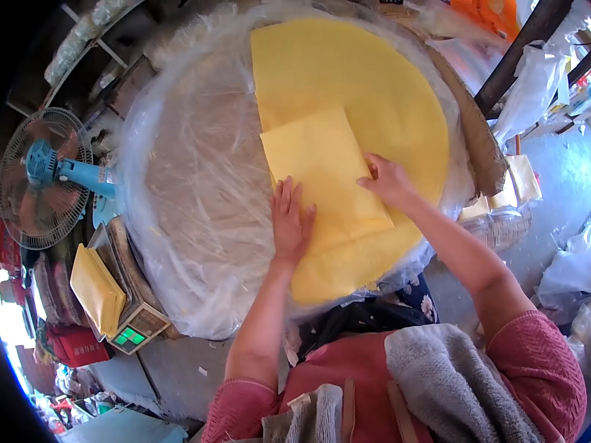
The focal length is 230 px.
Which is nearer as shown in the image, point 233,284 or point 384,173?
point 384,173

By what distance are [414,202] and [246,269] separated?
350 mm

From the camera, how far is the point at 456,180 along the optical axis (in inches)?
15.39

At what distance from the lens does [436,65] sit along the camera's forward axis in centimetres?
38.5

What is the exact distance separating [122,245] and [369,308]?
2.047 feet

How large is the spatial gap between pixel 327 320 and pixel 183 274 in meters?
0.343

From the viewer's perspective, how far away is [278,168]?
0.467 m

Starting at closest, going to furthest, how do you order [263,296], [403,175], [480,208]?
[403,175]
[263,296]
[480,208]

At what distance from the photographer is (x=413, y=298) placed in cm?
41.5

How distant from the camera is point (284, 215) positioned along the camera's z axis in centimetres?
42.8

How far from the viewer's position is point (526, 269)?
81.7 cm

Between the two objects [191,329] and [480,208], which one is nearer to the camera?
[191,329]

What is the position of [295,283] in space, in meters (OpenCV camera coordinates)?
(-0.001, 0.125, 0.448)

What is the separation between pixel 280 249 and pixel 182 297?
0.872 ft

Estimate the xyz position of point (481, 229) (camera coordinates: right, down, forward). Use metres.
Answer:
(0.743, 0.029, 0.694)

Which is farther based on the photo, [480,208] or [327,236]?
[480,208]

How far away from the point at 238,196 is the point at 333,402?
0.440 meters

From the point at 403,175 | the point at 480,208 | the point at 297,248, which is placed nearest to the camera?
the point at 403,175

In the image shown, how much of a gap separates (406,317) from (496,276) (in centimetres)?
18.2

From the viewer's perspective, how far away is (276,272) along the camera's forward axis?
403mm

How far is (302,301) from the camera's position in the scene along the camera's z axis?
17.57 inches

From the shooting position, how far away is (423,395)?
0.400ft

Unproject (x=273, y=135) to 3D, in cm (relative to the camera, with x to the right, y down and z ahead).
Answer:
(-5.5, -19.6, 49.3)
